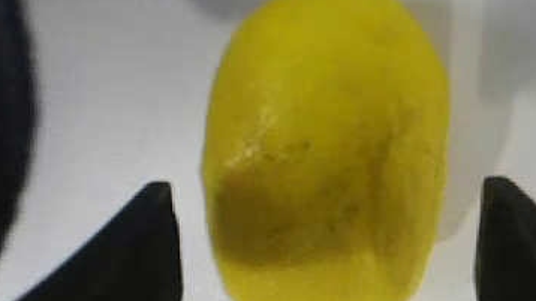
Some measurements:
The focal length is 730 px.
From the end effector fingertips to the lemon near (324, 147) it is 2 centimetres.
